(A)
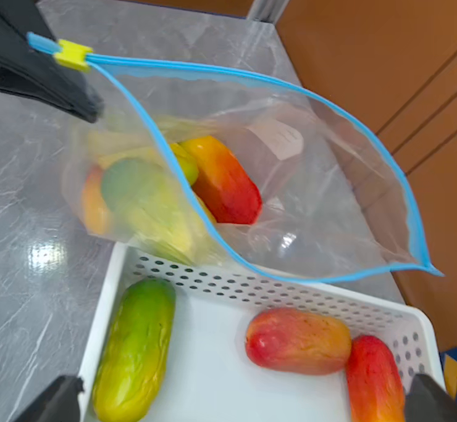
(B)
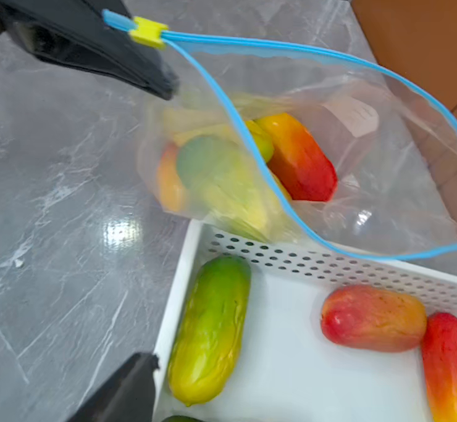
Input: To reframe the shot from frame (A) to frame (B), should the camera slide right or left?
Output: left
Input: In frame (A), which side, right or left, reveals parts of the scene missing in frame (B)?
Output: right
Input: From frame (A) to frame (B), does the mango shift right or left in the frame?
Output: right
